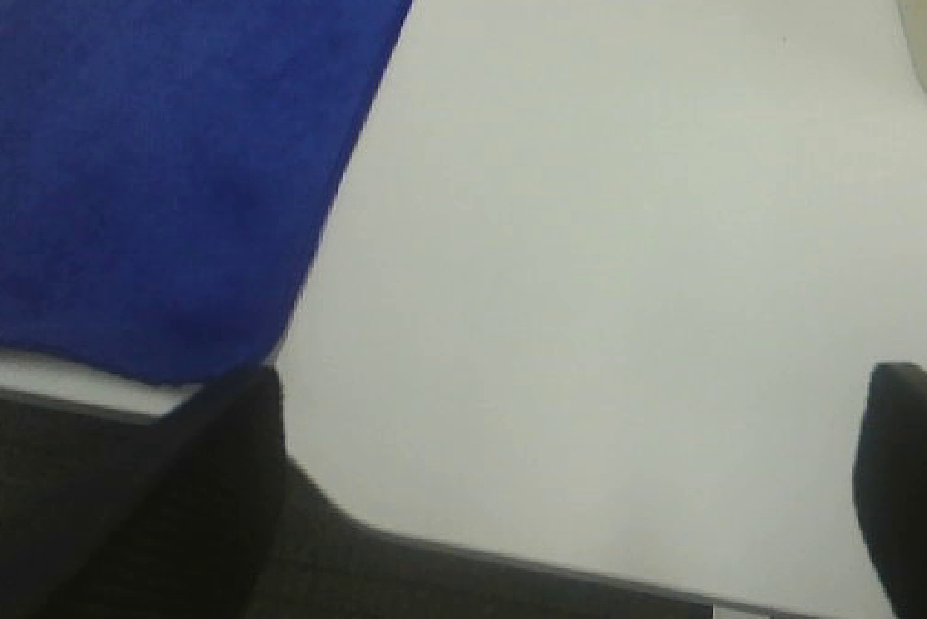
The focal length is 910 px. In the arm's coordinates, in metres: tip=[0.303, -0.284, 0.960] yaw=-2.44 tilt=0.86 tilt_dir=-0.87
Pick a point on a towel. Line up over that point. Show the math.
Towel: pixel (170, 61)
Going straight down, the gripper lands at: (551, 595)
Error right in the image: about -0.177 m
Error up in the image: about 0.228 m
Image right, in the arm's axes = (cos(yaw), sin(yaw)) = (cos(-2.44), sin(-2.44)) = (-0.764, -0.645)
Image up, in the arm's axes = (-sin(yaw), cos(yaw)) = (0.645, -0.764)
Move = error right * image right + error up * image up = -0.177 * (-0.764, -0.645) + 0.228 * (0.645, -0.764) = (0.282, -0.060) m
New position = tip + move = (0.303, -0.284) + (0.282, -0.060) = (0.585, -0.344) m
Length of the move = sqrt(0.282^2 + (-0.060)^2) = 0.288 m
Already lined up (within 0.02 m)? 0.288 >= 0.02, so no
